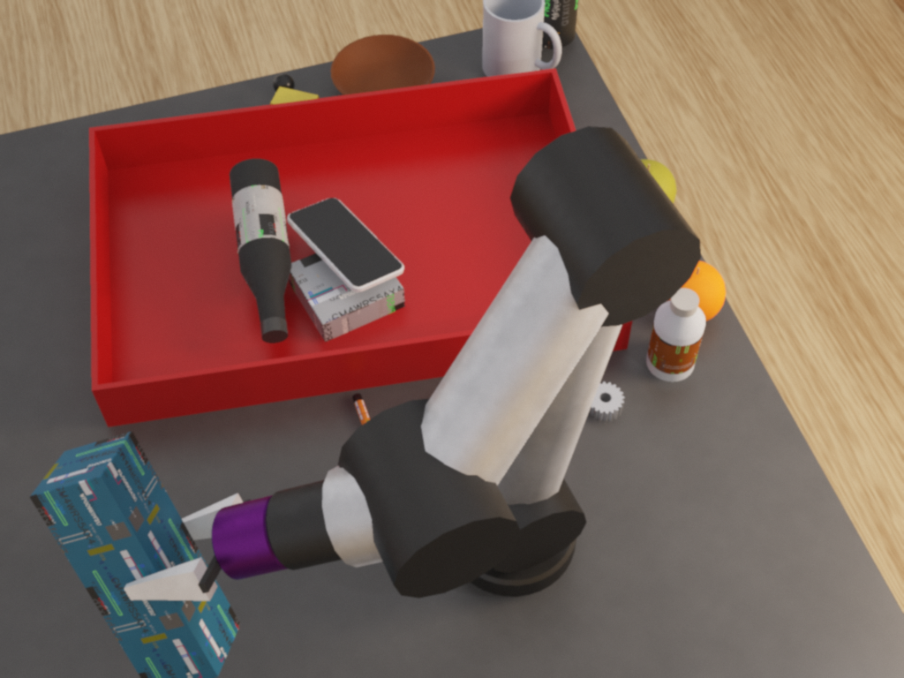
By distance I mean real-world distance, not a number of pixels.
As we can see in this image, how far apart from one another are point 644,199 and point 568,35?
901mm

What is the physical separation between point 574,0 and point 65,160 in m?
0.712

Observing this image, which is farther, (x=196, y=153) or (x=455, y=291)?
(x=196, y=153)

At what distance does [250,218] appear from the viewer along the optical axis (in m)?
1.458

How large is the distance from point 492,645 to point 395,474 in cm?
40.2

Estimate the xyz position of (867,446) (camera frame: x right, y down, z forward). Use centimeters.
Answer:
(73.1, 18.9, 219.7)

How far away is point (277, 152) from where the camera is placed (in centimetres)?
164.0

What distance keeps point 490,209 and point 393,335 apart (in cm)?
22.7

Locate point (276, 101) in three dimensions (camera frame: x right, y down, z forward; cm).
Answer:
(-23.0, -31.2, 164.0)

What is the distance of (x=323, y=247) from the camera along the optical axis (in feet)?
4.833

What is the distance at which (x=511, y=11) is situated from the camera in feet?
5.596

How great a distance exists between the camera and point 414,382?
1.432 metres

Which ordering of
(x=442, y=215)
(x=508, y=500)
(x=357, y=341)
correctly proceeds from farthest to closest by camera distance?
(x=442, y=215), (x=357, y=341), (x=508, y=500)

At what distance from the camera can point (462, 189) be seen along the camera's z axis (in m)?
1.600

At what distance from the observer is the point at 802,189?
254.8cm

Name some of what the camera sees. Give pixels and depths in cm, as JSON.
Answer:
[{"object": "ball", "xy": [283, 82], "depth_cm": 168.3}, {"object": "bottle", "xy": [262, 241], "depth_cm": 144.2}]

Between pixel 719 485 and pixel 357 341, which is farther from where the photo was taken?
pixel 357 341

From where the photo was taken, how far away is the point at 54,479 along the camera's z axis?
3.246 feet
